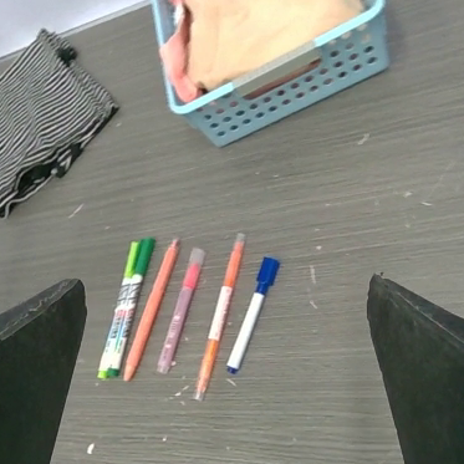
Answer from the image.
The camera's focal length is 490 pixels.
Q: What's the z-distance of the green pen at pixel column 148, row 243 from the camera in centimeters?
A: around 50.5 cm
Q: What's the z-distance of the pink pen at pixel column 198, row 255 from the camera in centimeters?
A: around 47.2 cm
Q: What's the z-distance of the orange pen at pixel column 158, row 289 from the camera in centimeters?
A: around 47.5 cm
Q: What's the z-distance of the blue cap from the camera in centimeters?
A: around 43.0 cm
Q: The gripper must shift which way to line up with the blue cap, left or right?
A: right
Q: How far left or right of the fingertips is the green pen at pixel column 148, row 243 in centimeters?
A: left by 8.0 cm
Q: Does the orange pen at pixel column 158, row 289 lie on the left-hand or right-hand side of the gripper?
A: left
